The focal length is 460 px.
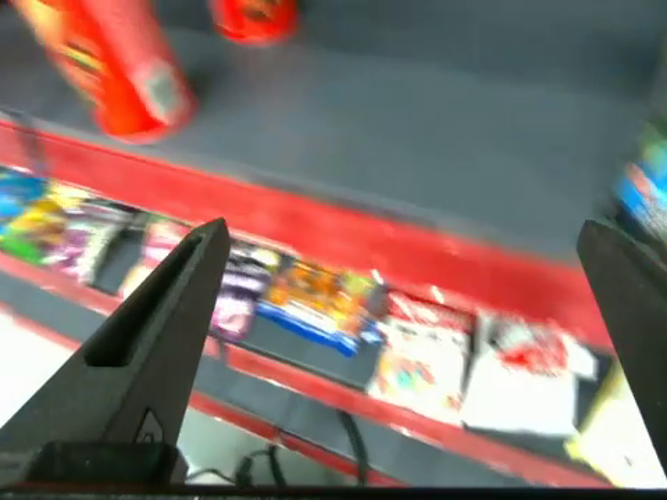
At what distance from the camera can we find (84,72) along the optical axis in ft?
0.922

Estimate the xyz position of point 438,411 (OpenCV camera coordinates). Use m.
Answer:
(0.135, 0.209, 0.582)

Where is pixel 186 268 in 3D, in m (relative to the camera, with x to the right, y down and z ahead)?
(-0.032, 0.004, 0.103)

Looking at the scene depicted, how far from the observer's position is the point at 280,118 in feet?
1.053

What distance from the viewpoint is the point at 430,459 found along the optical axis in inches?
36.10

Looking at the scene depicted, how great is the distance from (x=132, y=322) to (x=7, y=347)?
145.1 cm

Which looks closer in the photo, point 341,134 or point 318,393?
point 341,134

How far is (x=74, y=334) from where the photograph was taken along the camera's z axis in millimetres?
1192

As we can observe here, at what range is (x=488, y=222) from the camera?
0.243 m

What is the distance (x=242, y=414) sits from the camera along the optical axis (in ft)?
3.383

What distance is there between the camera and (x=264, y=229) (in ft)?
0.959

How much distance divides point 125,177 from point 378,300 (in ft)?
1.358

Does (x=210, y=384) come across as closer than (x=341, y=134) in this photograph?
No

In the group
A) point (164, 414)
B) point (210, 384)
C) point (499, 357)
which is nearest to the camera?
point (164, 414)

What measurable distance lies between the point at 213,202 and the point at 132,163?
0.217ft

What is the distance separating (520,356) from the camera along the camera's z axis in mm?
573

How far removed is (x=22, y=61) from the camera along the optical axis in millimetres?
419

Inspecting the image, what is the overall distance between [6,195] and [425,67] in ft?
2.958

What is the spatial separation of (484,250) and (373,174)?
0.270ft

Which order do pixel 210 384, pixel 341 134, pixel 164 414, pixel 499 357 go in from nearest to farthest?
pixel 164 414 → pixel 341 134 → pixel 499 357 → pixel 210 384

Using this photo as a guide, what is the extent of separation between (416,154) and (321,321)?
1.336 ft

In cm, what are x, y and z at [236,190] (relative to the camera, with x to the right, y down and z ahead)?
(-5.9, -3.6, 28.9)
